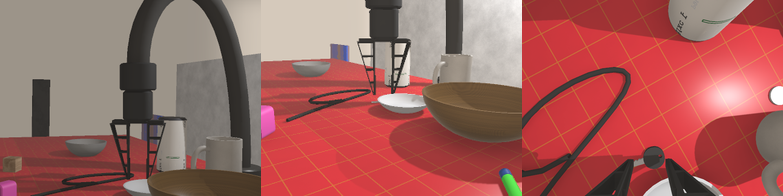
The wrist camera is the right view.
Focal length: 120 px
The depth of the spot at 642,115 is 13.3 centimeters.
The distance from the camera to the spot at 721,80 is 13.7 centimeters.
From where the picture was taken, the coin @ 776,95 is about 13.8 centimeters away.
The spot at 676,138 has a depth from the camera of 13.4 centimeters.
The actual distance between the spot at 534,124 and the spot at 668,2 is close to 19.8 centimeters.
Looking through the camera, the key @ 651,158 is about 12.9 centimeters away.
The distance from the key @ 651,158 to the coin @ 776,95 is 15.9 centimeters.
